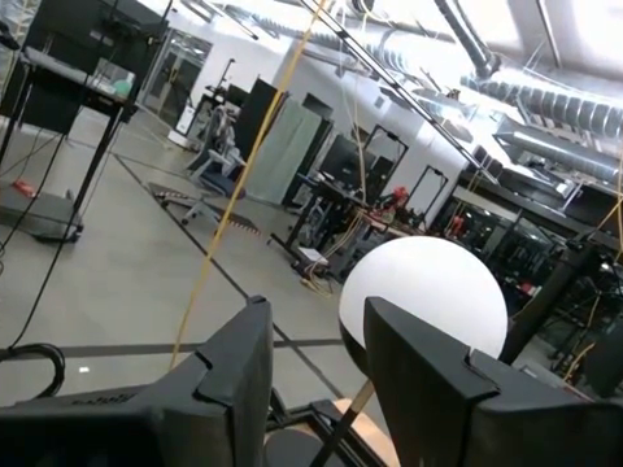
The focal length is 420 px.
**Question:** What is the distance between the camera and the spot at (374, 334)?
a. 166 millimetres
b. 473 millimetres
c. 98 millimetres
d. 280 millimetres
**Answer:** c

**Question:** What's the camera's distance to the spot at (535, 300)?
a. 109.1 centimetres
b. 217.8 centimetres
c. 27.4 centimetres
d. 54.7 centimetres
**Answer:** a

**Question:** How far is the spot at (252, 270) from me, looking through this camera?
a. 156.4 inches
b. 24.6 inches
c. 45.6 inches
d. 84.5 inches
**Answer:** a

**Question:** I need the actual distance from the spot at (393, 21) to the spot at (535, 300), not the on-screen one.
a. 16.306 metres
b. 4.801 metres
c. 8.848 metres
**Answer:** b

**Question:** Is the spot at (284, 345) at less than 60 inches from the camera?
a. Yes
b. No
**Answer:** b

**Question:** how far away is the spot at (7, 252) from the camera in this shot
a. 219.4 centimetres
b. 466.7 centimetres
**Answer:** a

